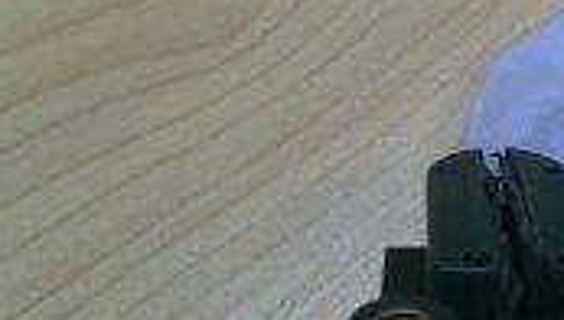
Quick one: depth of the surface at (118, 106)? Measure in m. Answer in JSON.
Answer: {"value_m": 0.137}
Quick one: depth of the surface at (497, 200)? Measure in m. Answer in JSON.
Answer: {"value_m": 0.090}
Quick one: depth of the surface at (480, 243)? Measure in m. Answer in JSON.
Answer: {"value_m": 0.077}
